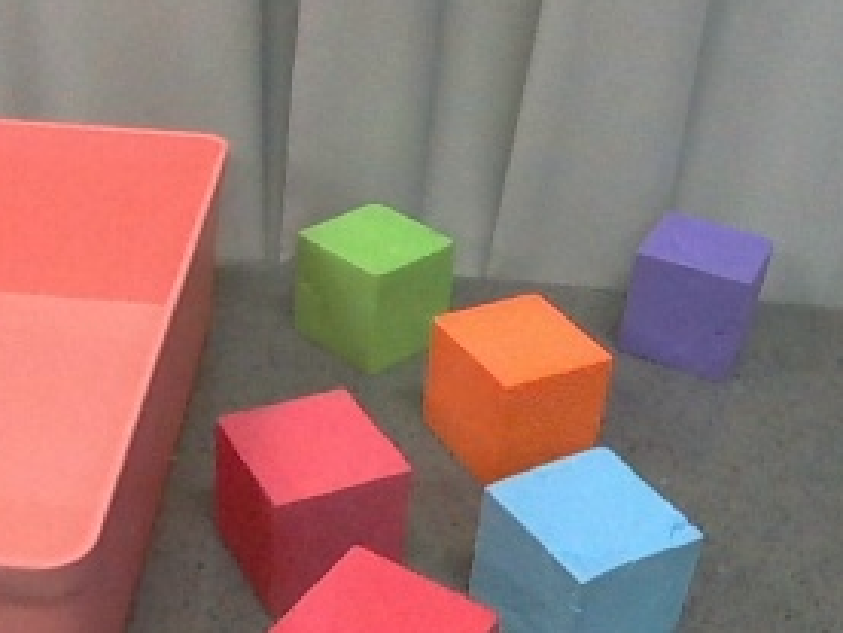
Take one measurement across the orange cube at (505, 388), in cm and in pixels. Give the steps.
Real span ≈ 9.4 cm
Edges: (423, 409), (609, 363)
Span in the image = √((609 − 423)² + (409 − 363)²) = 192 px
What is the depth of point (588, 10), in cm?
62.7
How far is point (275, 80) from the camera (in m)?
0.69
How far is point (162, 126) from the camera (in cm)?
69.6
